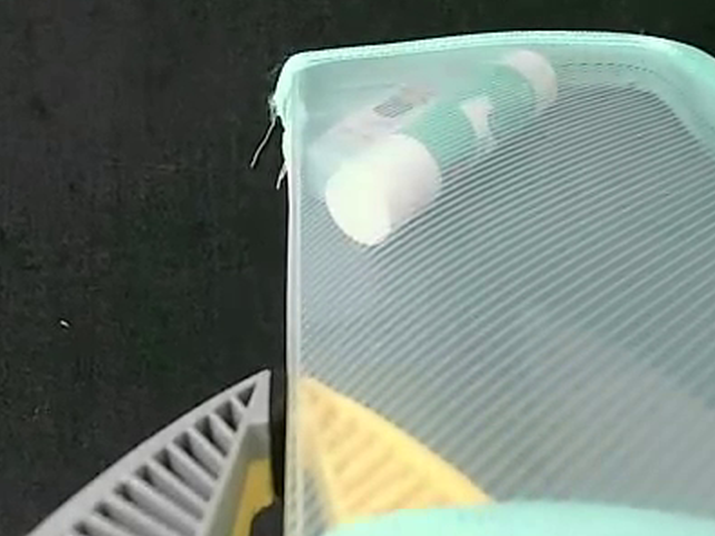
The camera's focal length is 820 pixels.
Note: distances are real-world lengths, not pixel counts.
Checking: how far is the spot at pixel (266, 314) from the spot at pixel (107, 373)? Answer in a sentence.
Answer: The spot at pixel (266, 314) and the spot at pixel (107, 373) are 5 centimeters apart.
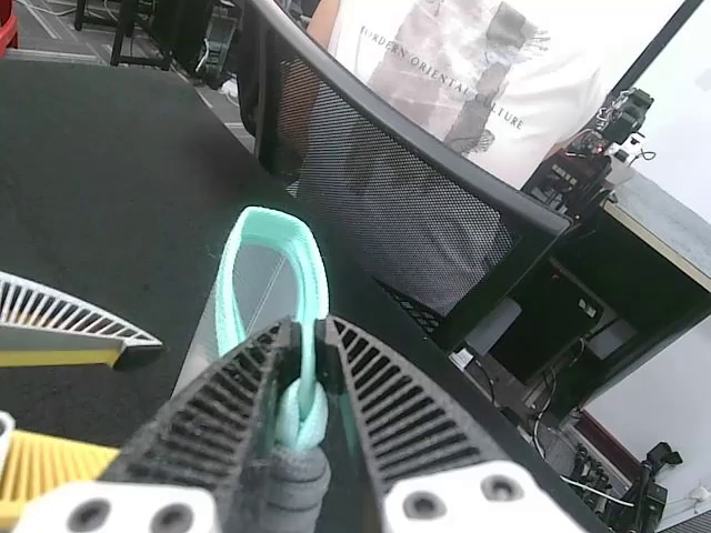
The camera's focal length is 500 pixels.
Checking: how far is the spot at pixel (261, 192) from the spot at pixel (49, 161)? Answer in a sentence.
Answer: The spot at pixel (261, 192) and the spot at pixel (49, 161) are 22 centimeters apart.
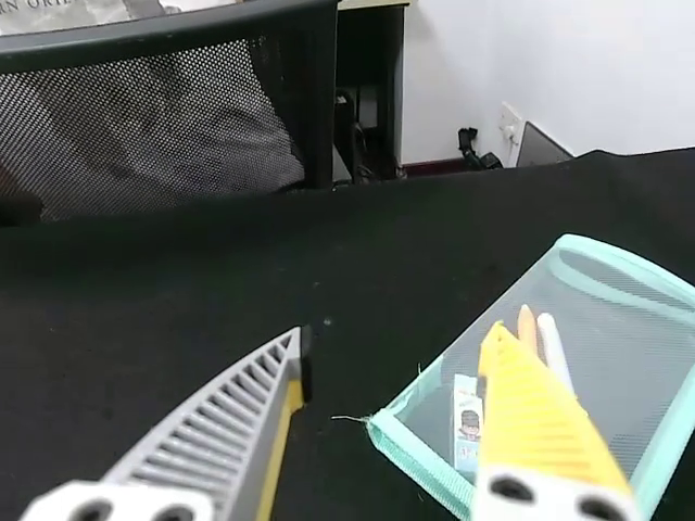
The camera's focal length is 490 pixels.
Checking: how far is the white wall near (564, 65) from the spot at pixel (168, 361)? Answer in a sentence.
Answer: The white wall near (564, 65) and the spot at pixel (168, 361) are 140 centimeters apart.
